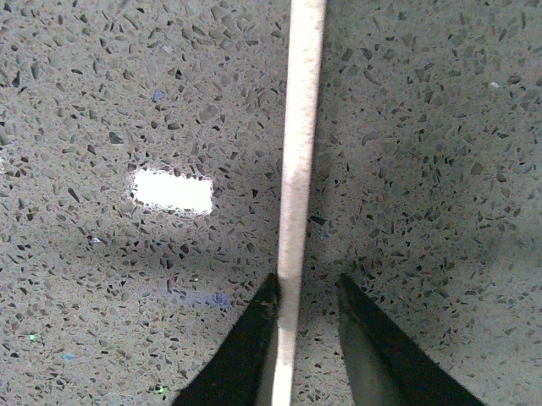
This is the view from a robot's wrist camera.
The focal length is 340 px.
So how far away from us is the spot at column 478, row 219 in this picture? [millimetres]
92 mm

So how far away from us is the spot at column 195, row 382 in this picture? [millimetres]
60 mm

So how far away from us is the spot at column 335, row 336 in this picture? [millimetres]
106 mm

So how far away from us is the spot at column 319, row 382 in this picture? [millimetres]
112 mm

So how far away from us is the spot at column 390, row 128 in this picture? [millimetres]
85 mm

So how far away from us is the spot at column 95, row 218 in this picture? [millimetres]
98 mm

